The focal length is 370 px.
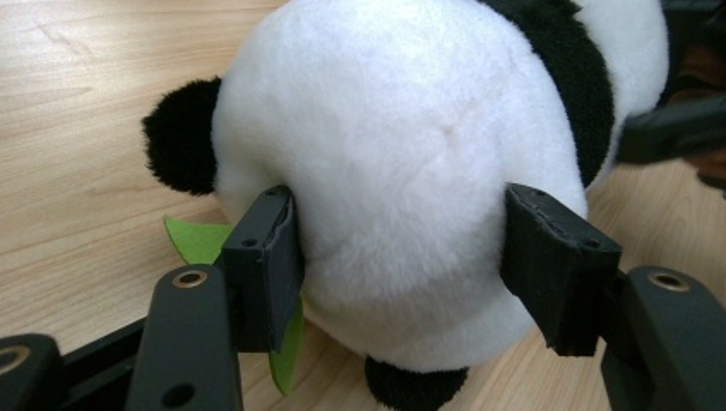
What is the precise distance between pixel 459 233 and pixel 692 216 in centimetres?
37.8

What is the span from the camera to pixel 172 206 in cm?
15.6

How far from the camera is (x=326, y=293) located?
3.73 inches

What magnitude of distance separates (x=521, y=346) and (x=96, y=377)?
0.579 ft

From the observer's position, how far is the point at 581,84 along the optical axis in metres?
0.125

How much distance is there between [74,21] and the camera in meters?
0.196

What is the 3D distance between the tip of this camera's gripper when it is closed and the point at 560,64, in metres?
0.074

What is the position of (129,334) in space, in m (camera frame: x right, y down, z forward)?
(-0.042, 0.023, 0.066)

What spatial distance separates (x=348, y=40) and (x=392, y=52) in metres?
0.012

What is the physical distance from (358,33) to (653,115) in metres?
0.125

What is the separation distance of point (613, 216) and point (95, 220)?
331mm

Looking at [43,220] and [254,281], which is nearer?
[254,281]

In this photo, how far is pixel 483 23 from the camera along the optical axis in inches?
4.21

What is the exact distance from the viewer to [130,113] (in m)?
0.176

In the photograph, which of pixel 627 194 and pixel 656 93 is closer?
pixel 656 93

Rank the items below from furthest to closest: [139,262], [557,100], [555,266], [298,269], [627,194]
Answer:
[627,194], [139,262], [557,100], [298,269], [555,266]

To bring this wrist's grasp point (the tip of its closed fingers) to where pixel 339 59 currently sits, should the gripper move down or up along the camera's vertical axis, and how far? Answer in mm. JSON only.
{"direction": "up", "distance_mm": 40}

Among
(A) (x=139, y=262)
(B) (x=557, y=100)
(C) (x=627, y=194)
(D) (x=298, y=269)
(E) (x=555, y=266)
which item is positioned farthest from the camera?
(C) (x=627, y=194)

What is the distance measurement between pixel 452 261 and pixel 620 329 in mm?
35

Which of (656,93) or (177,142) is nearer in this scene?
(177,142)

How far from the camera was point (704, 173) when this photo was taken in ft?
0.719

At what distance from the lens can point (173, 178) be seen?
0.129 meters

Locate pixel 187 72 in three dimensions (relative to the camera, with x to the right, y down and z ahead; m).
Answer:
(-0.098, -0.074, 0.205)

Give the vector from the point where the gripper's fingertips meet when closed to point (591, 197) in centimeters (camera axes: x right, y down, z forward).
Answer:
(17.0, -0.8, 18.0)

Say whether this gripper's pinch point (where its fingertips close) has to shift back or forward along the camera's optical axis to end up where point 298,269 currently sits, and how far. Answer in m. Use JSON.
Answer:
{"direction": "back", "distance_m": 0.020}

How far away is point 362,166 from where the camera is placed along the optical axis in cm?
9.6

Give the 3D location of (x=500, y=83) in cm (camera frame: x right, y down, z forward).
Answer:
(3.9, -3.5, 10.4)
